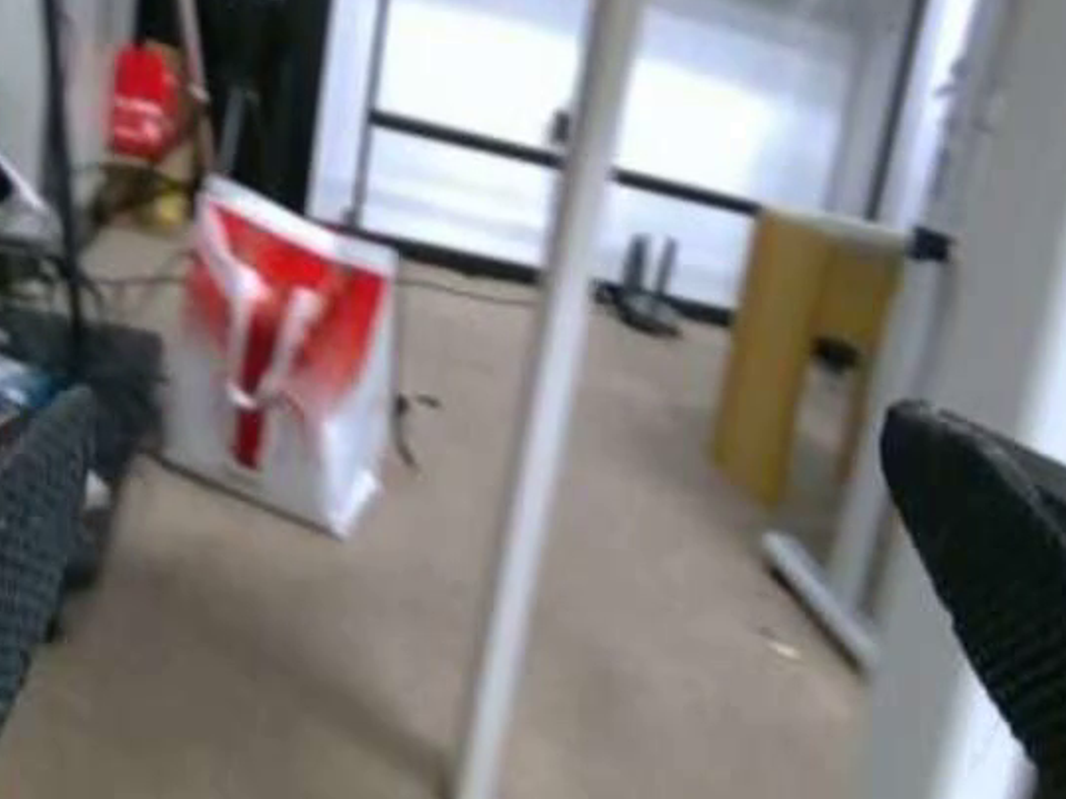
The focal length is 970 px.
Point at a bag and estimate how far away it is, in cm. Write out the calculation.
Position in the image: (283, 342)
Edges: (177, 338), (392, 378)
Apparent size = √((392 − 177)² + (378 − 338)²) = 219 px
Actual size ≈ 31.0 cm
Depth = focal length × actual size / apparent size = 970 × 31.0 / 219 = 137.3 cm
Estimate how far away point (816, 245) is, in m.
1.787
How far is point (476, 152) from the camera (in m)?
2.797
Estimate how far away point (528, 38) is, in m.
3.006
